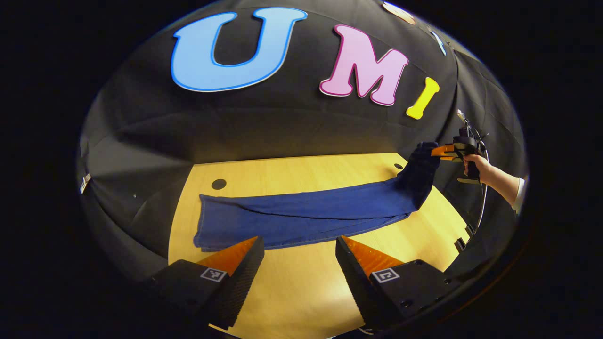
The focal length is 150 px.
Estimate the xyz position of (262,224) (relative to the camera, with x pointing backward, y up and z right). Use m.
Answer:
(-0.370, -0.155, -0.112)

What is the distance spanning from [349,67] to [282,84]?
0.694ft

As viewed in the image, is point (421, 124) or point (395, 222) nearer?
point (395, 222)

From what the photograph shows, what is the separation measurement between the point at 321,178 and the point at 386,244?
359 mm

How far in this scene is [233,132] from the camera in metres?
0.436

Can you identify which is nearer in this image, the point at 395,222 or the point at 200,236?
the point at 200,236

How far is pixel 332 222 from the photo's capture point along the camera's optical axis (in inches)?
15.99

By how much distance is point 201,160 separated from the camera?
19.72 inches

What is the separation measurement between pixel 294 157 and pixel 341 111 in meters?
0.294

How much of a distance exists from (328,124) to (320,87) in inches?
6.79

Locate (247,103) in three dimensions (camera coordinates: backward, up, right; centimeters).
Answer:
(-36.3, 21.7, -15.9)

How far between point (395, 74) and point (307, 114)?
402 millimetres

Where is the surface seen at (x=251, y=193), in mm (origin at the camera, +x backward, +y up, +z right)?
(-470, -76, -171)

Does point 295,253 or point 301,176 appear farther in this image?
point 301,176

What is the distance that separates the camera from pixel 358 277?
7.2 cm

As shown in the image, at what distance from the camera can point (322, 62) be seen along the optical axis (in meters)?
0.308

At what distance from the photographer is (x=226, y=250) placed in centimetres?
10.3

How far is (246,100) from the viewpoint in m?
0.351

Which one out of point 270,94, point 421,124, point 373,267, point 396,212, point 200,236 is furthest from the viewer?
point 421,124

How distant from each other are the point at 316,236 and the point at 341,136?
0.450 m

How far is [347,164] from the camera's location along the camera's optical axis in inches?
26.94

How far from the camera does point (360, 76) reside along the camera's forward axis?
365 millimetres

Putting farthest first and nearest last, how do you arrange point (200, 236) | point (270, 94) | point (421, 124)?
point (421, 124), point (270, 94), point (200, 236)
